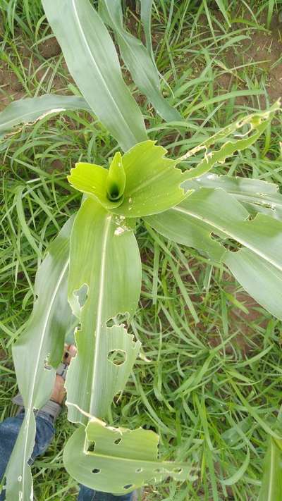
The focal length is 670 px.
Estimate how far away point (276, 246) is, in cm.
143.9
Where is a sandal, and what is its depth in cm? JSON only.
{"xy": [51, 403], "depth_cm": 202.3}
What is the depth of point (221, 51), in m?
1.899
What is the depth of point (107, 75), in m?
1.518
